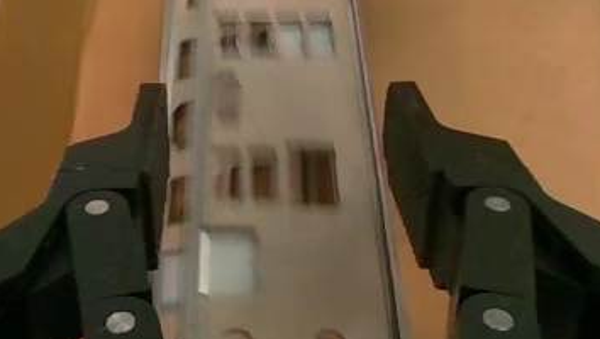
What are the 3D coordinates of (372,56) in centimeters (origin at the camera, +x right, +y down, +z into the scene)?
(2.2, -3.5, 23.1)

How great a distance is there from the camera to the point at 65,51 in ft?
0.764

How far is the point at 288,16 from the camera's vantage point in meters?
0.225

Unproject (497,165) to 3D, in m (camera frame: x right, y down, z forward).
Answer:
(0.034, -0.001, 0.134)

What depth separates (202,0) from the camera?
0.759 feet

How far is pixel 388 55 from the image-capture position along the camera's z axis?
0.757 ft

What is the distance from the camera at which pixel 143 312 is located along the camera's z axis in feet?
0.317

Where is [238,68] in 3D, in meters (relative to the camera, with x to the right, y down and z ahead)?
(-0.019, -0.030, 0.218)

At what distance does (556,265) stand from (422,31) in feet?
0.416

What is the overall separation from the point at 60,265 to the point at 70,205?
0.010m

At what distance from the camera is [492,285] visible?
0.105 metres

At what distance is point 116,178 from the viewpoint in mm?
125

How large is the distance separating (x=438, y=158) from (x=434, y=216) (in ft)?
0.034

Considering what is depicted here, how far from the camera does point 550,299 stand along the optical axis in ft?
0.393

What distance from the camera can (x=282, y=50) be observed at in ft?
0.722
